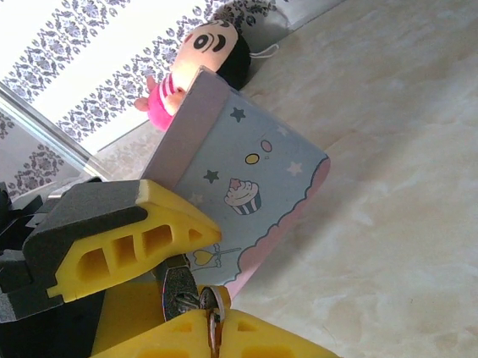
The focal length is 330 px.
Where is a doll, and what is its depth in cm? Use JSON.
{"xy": [216, 46], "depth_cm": 41.2}
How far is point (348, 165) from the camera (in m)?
0.255
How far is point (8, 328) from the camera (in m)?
0.109
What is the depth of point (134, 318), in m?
0.133
